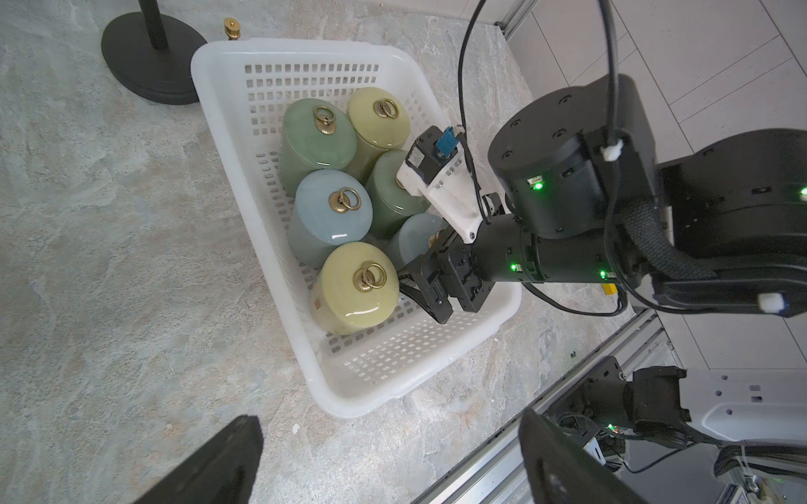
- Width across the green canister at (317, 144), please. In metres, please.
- 0.086 m.
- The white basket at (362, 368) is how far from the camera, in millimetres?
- 289 mm.
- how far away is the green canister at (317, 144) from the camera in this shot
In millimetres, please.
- 299 mm.
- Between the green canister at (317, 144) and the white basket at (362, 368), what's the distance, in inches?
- 8.9 in.
